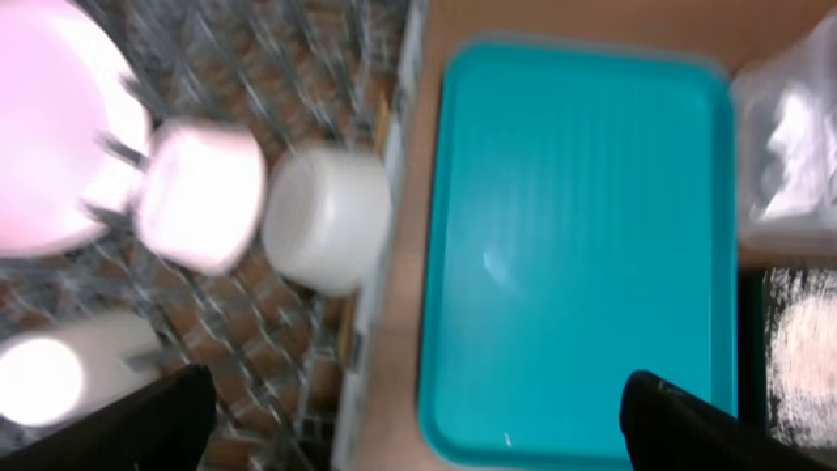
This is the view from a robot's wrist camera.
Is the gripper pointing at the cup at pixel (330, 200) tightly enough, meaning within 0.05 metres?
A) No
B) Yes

A

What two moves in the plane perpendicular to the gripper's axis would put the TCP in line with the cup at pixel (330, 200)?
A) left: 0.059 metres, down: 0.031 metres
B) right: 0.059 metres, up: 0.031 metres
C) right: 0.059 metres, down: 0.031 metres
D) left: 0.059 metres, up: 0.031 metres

A

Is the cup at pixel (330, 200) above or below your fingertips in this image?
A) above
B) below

A

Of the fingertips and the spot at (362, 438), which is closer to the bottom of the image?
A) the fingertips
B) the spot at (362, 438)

B

